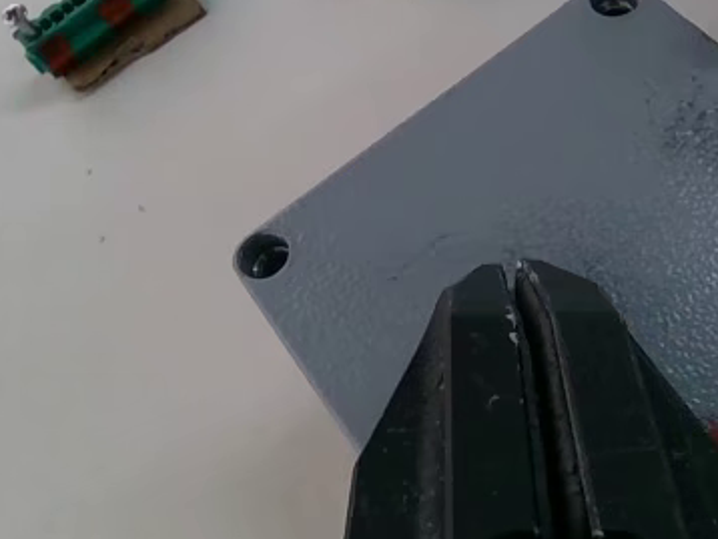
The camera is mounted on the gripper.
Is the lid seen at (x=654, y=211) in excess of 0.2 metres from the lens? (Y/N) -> N
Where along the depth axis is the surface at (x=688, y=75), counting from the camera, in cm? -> Somewhere near 11.3 centimetres.
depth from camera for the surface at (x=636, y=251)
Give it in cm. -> Estimated at 10.5 centimetres.
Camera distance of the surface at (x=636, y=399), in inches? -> It's roughly 2.6 inches from the lens.
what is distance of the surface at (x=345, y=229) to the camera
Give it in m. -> 0.121 metres from the camera.
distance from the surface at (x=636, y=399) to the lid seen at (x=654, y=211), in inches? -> I get 1.9 inches.
